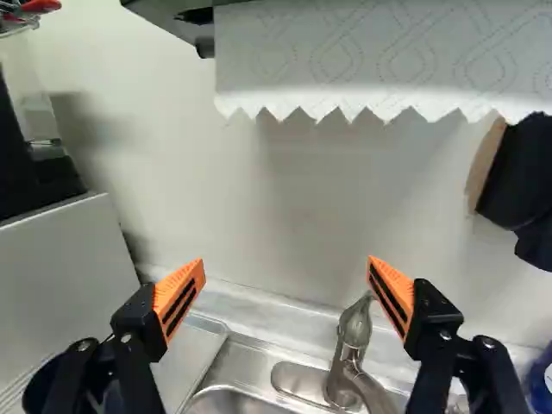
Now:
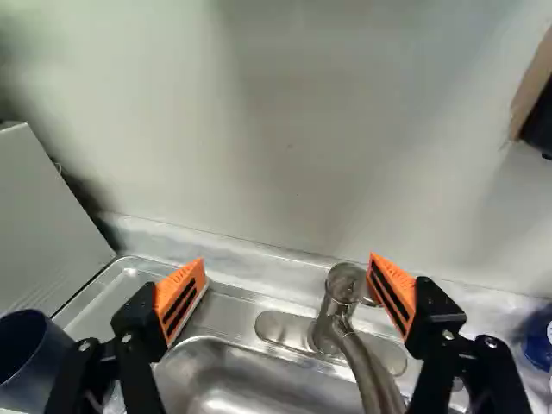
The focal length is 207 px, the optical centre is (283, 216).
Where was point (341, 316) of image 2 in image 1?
[353, 360]
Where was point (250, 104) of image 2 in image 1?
[278, 186]
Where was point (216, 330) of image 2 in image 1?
[233, 379]
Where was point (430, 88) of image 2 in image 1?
[405, 180]
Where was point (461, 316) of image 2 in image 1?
on the gripper
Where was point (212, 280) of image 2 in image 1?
[231, 330]
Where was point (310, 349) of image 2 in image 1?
[324, 402]
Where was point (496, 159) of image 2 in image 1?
[464, 227]
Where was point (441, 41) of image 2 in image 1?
[407, 153]
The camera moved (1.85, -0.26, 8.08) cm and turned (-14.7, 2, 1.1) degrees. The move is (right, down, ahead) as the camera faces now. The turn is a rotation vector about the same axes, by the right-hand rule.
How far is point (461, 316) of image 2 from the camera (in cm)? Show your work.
Match in image 1: it moves with the camera, so can't triangulate
Depth by eye: about 10.0 cm
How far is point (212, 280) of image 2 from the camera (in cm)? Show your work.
Match in image 1: (231, 330)
Lens distortion: small
With the camera's turn undone = (231, 330) rotated by (14.7, -2, -1.1) degrees = (230, 270)
Parallax in x = 230 - 212 = 18 px
Pixels from centre = 230 - 283 = -53 px
Depth = (focal length * move right - pixels from centre * move ahead) / parallax = (207 * 1.85 - (-53) * 8.08) / 18 = (382.95 - (-428.24)) / 18 = 811.19 / 18 = 45.1 cm
